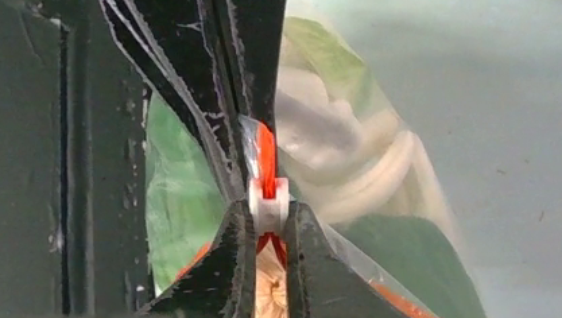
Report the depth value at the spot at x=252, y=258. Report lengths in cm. 10.7 centimeters
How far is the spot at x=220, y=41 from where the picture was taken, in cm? 13.7 centimeters
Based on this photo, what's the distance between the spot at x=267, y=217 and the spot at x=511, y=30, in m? 0.312 meters
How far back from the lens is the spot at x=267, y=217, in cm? 13.2 centimeters
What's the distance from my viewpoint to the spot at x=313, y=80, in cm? 20.4 centimeters
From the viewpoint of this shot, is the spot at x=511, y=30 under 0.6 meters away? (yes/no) yes
